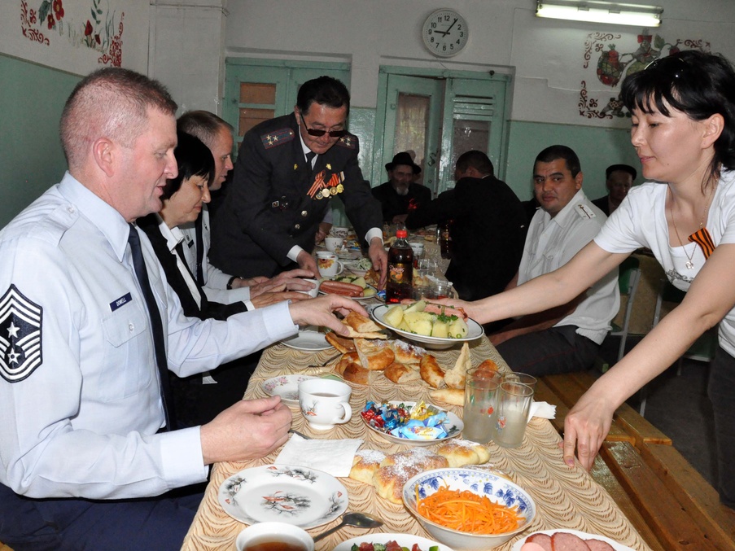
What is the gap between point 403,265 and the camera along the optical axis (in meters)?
2.83

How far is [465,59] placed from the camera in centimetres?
829

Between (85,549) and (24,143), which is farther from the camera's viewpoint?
(24,143)

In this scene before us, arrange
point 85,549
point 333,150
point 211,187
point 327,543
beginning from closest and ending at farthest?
point 327,543 → point 85,549 → point 211,187 → point 333,150

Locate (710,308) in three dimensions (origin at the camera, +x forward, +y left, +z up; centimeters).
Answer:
(157, -84, -8)

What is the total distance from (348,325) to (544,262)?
205cm

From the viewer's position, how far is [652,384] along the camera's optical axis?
16.6 feet

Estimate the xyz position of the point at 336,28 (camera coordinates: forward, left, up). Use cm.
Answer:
(812, 39, 312)

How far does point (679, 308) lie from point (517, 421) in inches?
20.2

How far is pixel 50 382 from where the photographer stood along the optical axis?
1.25 m

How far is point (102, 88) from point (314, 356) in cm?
100

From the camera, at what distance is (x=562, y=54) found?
8256mm

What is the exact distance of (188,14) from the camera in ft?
25.5

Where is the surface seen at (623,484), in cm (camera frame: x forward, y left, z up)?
(225, -90, -74)

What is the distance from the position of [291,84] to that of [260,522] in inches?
309

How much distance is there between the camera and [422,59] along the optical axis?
829 cm

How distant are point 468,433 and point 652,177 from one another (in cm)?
96

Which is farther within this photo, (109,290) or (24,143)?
(24,143)

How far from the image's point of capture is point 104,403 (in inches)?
57.8

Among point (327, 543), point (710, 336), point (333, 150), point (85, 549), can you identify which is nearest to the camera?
point (327, 543)

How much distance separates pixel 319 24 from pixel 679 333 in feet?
24.4

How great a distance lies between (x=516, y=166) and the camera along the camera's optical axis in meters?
8.44
